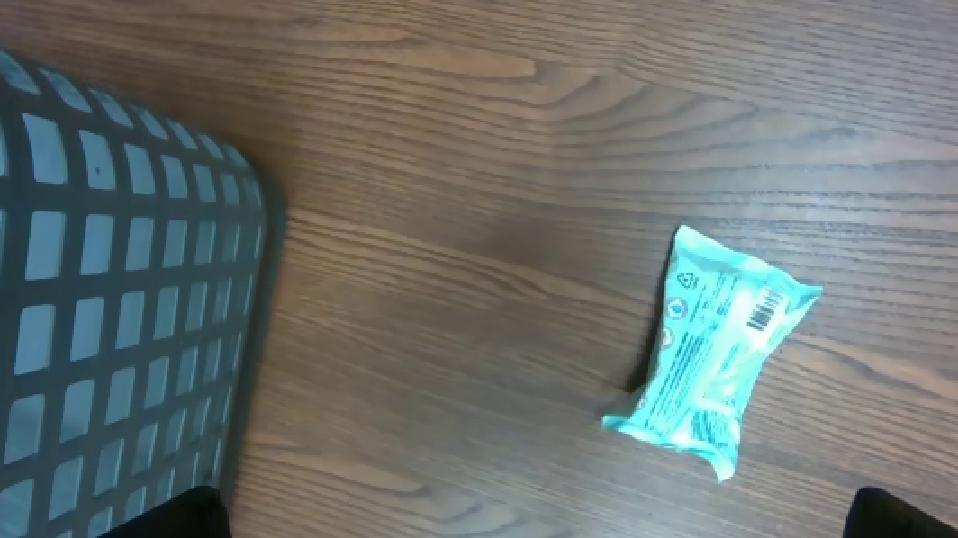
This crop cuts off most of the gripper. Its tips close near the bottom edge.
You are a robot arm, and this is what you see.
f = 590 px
Prompt: gripper axis vs the teal packet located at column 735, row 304: inside 2 inches?
a) Yes
b) No
Response: b)

Prompt: How far ahead of your fingertips is the teal packet, counting only the way the gripper faces?
a) 8.9 inches
b) 16.7 inches
Response: a)

